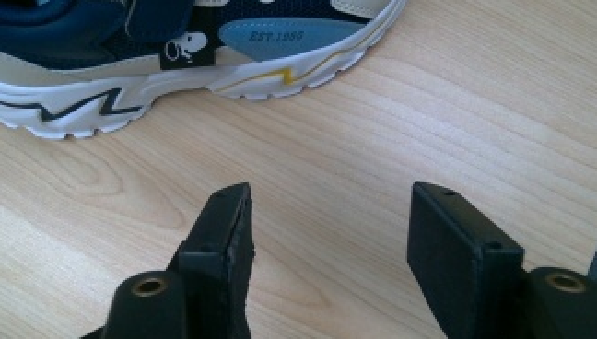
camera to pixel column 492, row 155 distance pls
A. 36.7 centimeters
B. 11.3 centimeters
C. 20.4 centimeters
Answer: C.
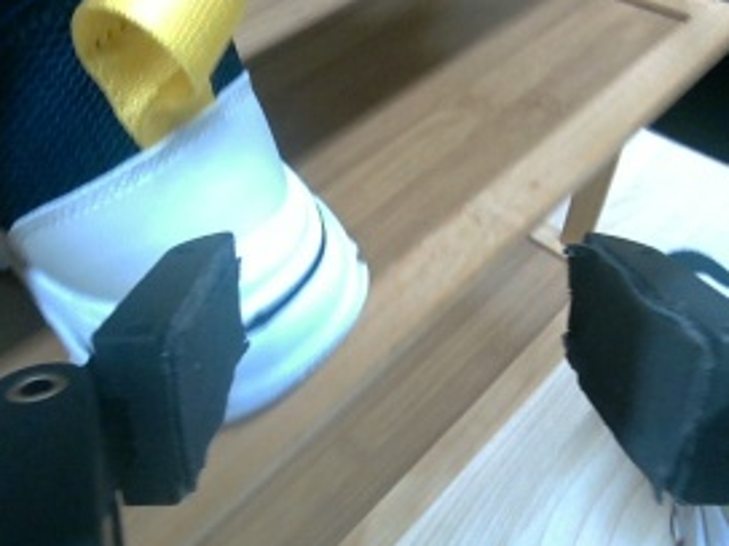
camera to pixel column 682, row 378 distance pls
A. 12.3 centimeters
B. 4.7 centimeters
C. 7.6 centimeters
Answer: C.
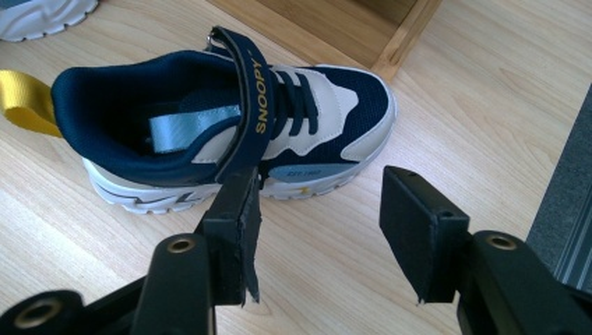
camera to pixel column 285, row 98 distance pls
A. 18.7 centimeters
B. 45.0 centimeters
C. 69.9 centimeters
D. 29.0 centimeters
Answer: A.
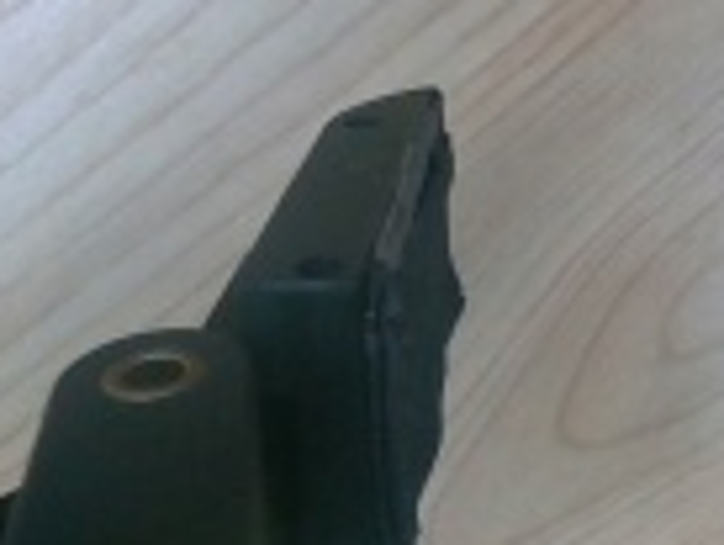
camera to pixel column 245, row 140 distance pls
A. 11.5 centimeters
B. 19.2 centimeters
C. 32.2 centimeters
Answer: B.
